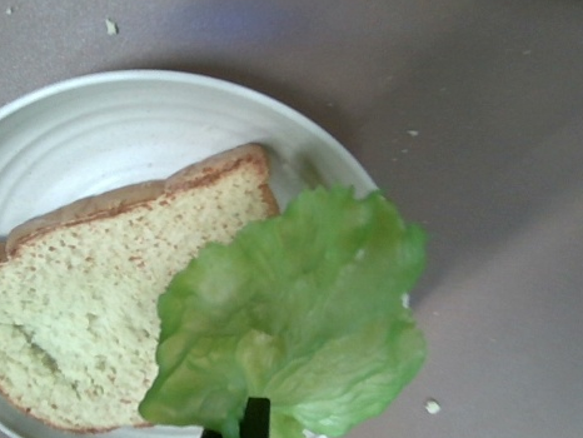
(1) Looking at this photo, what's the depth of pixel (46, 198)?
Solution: Pixel (46, 198) is at a depth of 18.7 centimeters.
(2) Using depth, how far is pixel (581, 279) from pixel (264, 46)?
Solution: The vector from pixel (581, 279) to pixel (264, 46) has a length of 18.7 centimeters.
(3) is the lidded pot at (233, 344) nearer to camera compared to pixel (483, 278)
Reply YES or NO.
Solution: I don't see the lidded pot anywhere in the frame.
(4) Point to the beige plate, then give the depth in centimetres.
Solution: (110, 150), 18.2 centimeters
